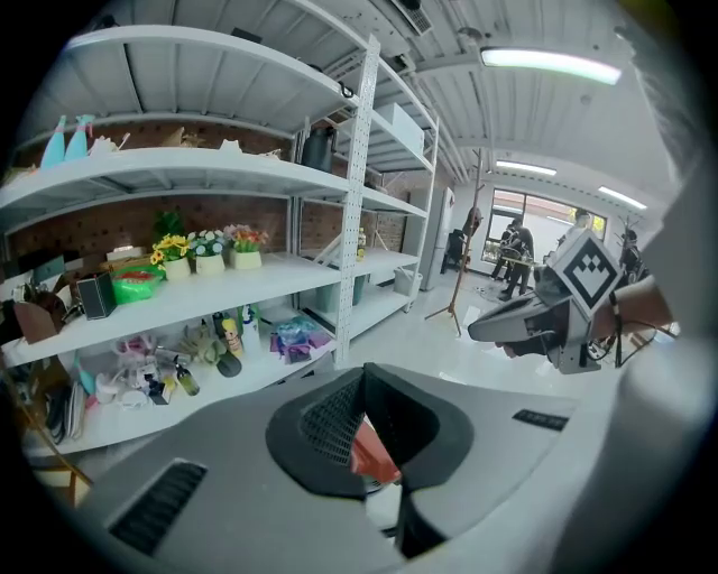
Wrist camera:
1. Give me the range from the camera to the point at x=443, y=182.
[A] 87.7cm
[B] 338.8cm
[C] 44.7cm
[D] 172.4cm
B
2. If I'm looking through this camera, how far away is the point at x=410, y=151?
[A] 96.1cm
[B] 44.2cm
A
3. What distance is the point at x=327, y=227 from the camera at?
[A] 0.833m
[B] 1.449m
B
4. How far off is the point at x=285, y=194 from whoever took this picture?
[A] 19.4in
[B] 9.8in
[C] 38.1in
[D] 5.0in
C
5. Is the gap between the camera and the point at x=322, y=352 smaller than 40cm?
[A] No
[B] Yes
A
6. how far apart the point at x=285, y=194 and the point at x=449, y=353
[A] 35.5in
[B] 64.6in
B
